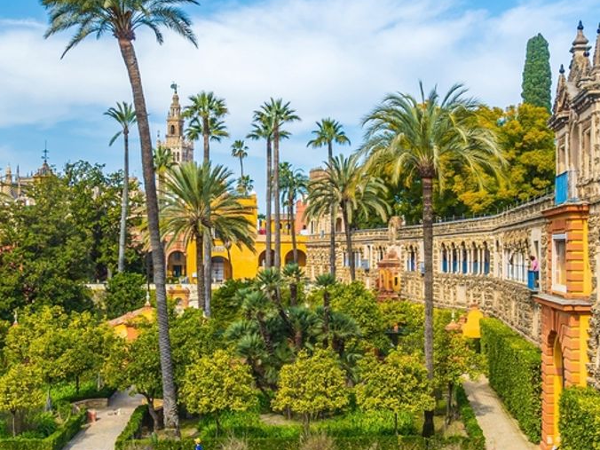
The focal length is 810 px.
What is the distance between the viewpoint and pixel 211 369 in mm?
27880

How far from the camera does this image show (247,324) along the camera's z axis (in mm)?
32985

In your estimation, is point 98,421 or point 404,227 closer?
point 98,421

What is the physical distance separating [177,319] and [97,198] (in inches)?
1350

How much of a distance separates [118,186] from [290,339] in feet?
134

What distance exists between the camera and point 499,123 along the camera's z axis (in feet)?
181

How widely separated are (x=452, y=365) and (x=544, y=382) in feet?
11.5

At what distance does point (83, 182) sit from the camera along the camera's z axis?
211 feet

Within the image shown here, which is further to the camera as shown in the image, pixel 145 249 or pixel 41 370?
pixel 145 249

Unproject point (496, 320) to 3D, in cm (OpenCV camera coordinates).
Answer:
(1002, 487, 4126)

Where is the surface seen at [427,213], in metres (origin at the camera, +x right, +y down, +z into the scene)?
(4.49, -0.41, 28.38)

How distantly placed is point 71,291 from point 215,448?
28.4 meters

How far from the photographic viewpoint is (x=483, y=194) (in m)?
50.2

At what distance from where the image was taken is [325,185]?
198 ft

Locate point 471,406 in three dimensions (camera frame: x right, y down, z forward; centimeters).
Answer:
(711, 747, 3368)

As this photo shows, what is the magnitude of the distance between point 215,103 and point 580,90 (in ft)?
127

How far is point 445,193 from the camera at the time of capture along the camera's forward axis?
185 ft

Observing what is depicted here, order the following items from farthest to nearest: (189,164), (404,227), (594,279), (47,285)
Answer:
(404,227) > (47,285) > (189,164) > (594,279)

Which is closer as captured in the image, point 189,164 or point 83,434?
point 83,434

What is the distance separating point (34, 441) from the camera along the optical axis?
27.7m

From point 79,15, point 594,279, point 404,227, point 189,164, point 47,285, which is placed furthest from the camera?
point 404,227

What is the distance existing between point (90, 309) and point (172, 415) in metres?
27.1

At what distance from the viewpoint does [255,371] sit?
105ft
